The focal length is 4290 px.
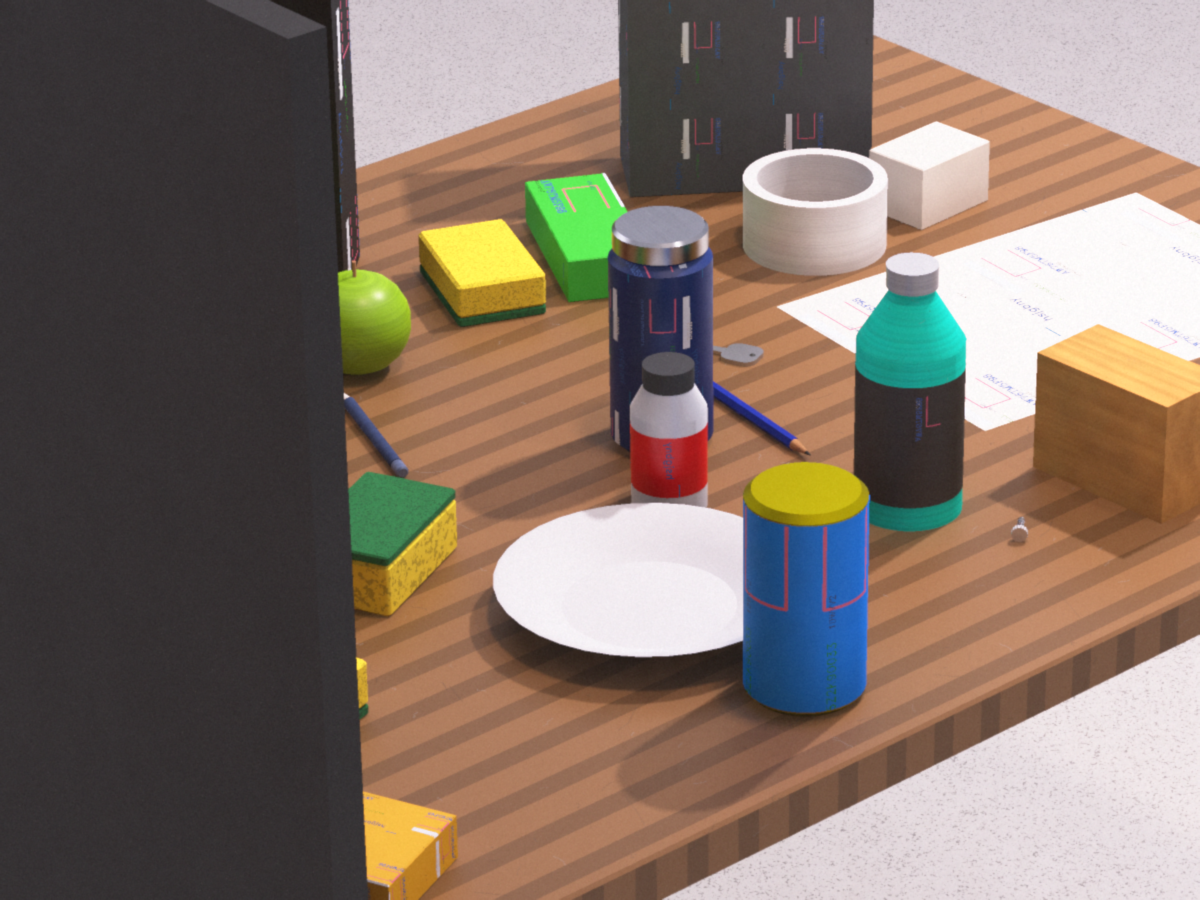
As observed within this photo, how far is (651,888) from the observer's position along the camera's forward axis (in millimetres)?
2163

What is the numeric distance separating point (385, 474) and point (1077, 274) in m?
0.504

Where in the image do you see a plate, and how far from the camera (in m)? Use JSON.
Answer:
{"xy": [629, 580], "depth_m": 2.397}

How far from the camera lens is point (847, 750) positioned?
2242mm

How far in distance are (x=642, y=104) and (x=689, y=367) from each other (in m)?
0.436

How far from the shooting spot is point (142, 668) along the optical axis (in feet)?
6.796

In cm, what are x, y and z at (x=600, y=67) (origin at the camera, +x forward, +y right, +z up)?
(487.1, 0.1, 43.4)

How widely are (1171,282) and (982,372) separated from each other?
7.08 inches

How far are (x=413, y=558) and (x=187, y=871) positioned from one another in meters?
0.334

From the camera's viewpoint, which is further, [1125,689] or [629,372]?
[1125,689]

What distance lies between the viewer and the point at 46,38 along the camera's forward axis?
195.2 centimetres

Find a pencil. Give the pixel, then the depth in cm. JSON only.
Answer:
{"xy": [758, 419], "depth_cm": 256.2}

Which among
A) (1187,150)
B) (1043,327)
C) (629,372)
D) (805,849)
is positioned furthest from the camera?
(1187,150)

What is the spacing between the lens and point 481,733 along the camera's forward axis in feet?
7.422

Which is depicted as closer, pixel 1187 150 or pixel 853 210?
pixel 853 210

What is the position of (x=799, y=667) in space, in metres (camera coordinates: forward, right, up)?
(2.254, 0.105, -0.114)

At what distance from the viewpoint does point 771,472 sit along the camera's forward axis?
7.405ft

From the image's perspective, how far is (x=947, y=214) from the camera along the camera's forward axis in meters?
2.826

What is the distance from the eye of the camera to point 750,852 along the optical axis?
2.204 meters
